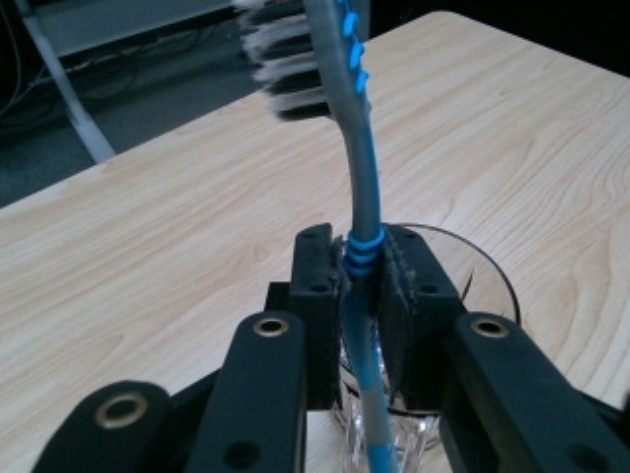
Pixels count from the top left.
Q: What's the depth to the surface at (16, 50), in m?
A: 1.453m
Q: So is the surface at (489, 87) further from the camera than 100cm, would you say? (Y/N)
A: N
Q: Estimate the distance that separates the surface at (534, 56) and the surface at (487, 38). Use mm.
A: 60mm
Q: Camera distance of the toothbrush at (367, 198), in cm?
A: 9.1cm
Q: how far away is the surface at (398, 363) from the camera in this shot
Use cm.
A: 8.3cm
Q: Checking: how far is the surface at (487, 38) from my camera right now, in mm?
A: 501mm
